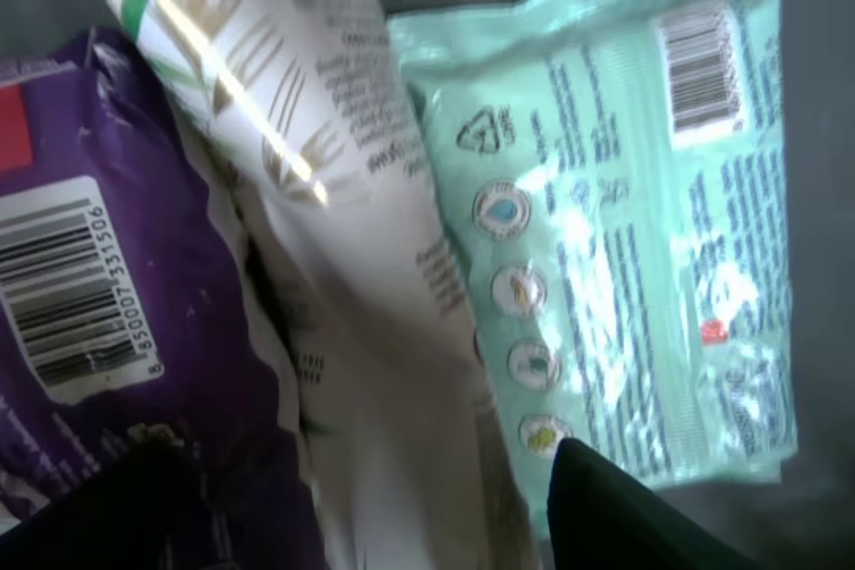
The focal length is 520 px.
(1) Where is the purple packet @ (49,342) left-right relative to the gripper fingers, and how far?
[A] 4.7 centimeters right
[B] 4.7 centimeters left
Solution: B
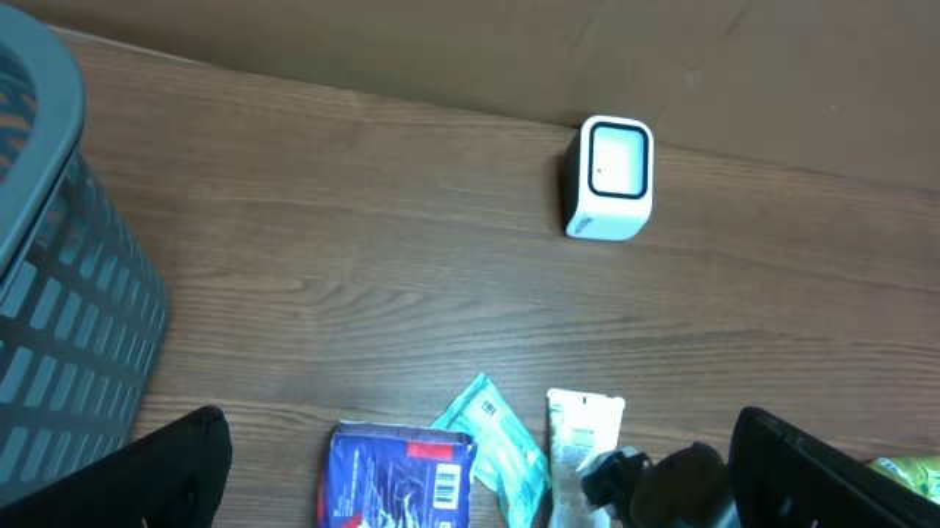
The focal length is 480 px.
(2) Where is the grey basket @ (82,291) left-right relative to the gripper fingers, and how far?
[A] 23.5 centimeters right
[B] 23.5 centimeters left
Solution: B
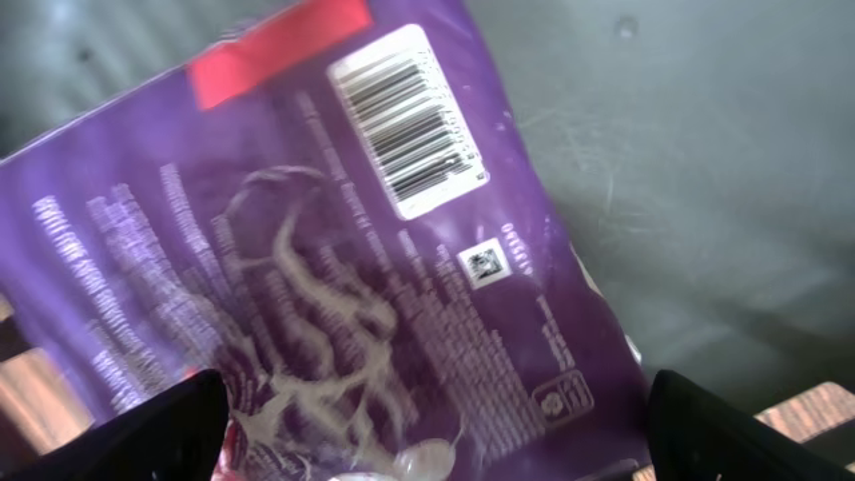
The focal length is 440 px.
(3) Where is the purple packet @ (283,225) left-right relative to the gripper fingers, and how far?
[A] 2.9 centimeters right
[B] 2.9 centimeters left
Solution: B
